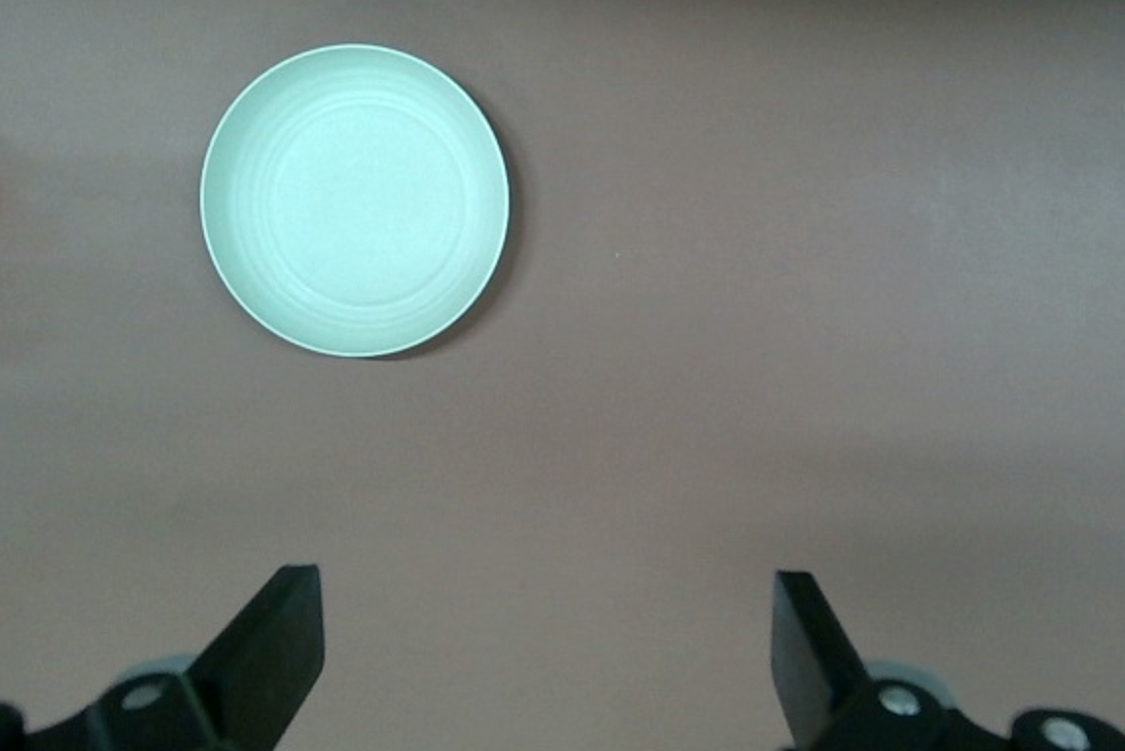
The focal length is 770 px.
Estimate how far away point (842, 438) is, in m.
0.580
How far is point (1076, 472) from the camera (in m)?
0.579
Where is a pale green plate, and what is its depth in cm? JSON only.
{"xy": [355, 181], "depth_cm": 57.6}
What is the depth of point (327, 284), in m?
0.576
